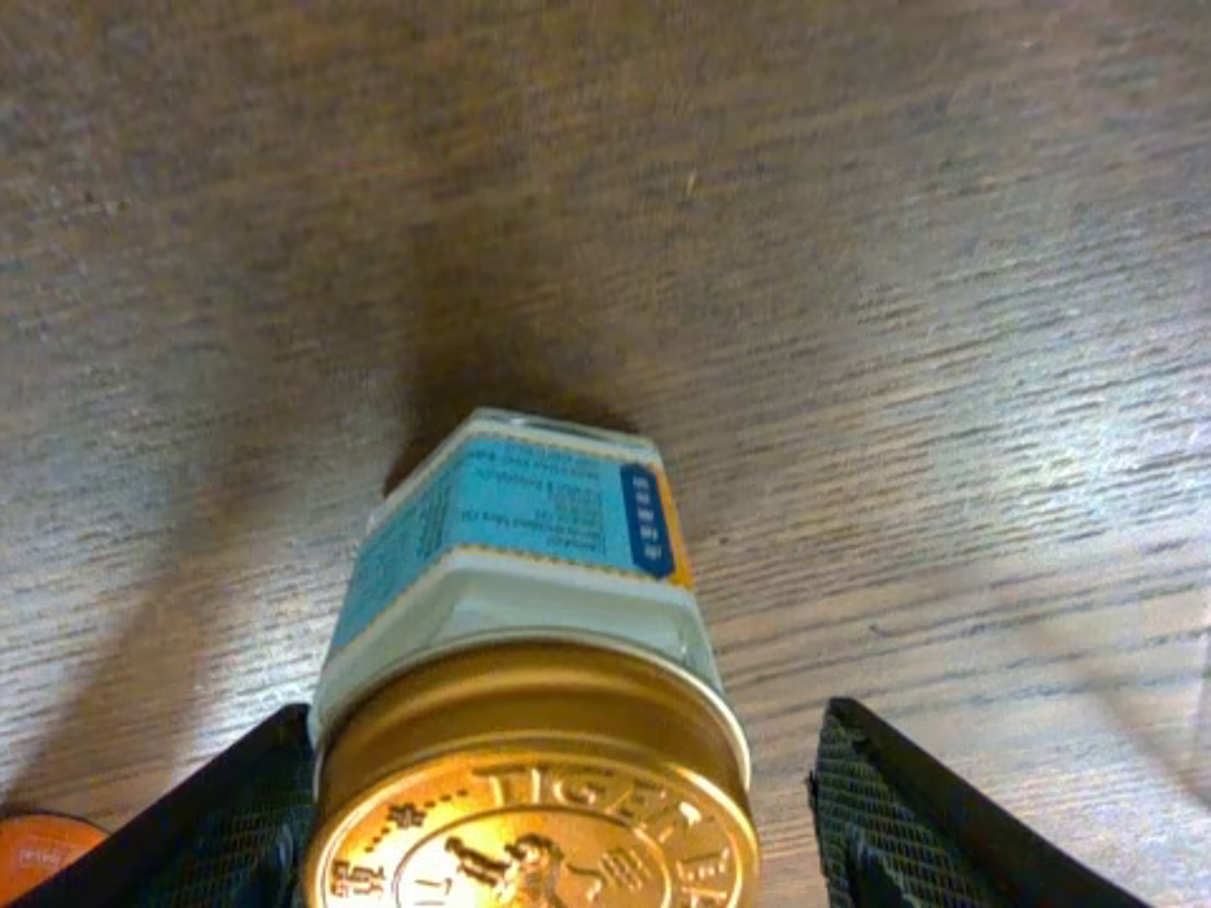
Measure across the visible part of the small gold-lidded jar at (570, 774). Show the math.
Real size: about 3.5 cm
Edge pixels: (321, 774), (748, 774)
Size in pixels = 748 - 321 = 427 px
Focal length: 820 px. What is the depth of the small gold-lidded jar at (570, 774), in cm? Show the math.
Depth = focal length * real size / size in pixels = 820 * 3.5 / 427 = 6.7 cm
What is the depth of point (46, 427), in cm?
10.6
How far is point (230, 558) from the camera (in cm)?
11.7
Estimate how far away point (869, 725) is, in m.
0.085
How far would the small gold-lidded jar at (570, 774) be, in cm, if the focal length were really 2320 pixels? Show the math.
Depth = focal length * real size / size in pixels = 2320 * 3.5 / 427 = 19.0 cm
